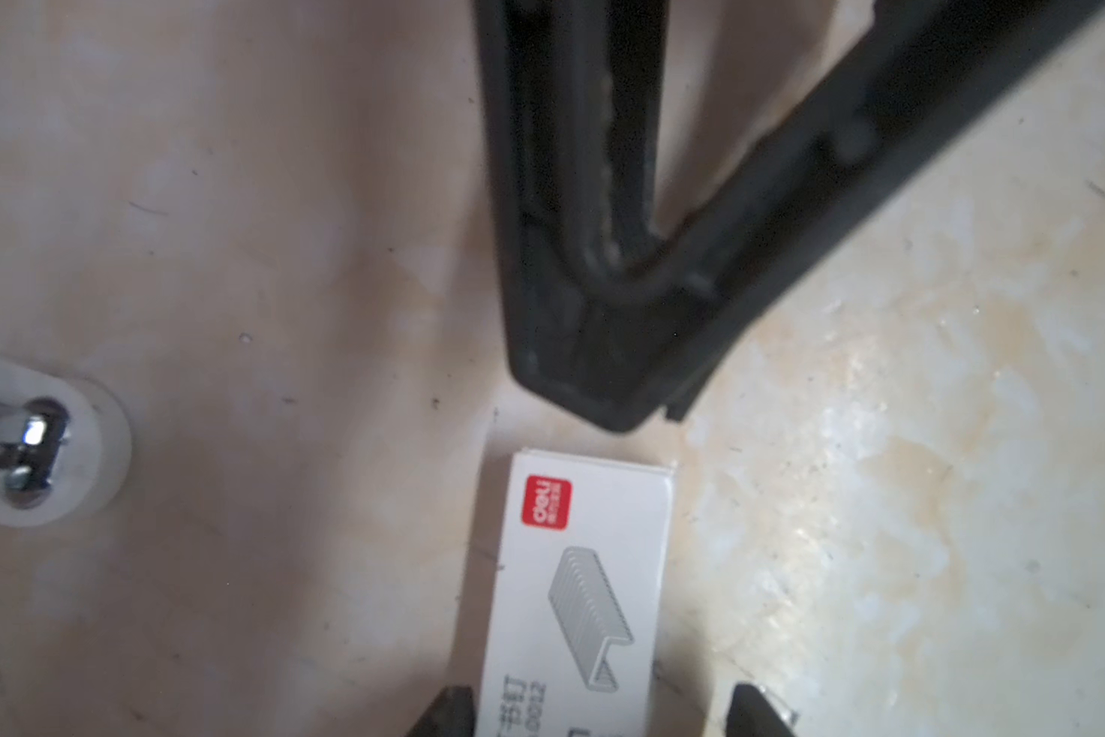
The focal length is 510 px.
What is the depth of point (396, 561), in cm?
10.5
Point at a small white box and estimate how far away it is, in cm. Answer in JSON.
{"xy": [560, 732], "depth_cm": 9.3}
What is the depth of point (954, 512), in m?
0.111
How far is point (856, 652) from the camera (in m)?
0.109
